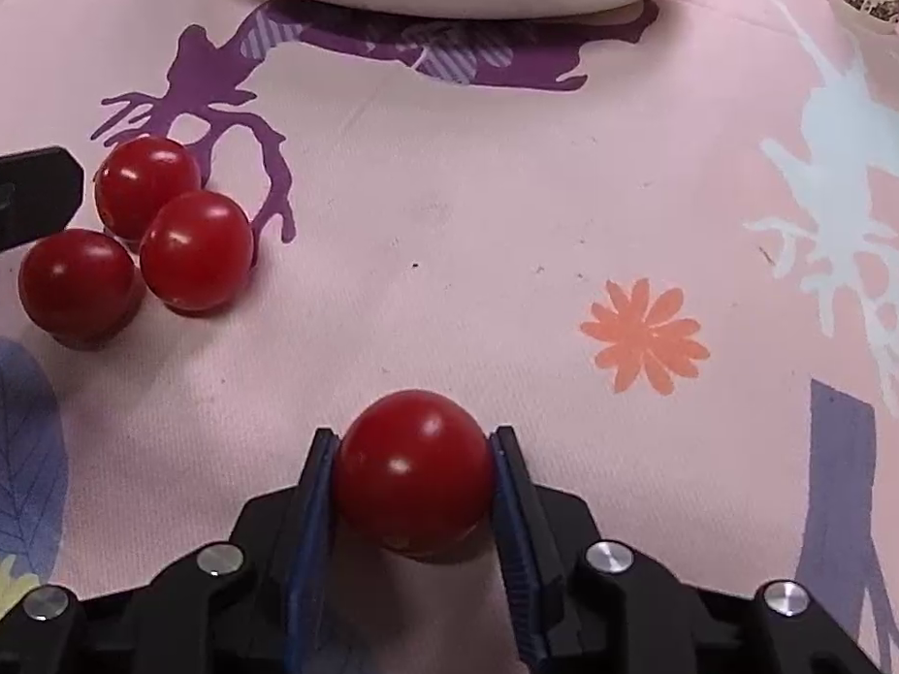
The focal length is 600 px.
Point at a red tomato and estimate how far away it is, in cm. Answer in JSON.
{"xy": [415, 473], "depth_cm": 10.1}
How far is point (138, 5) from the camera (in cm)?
24.3
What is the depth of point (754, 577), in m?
0.11
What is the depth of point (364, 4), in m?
0.20
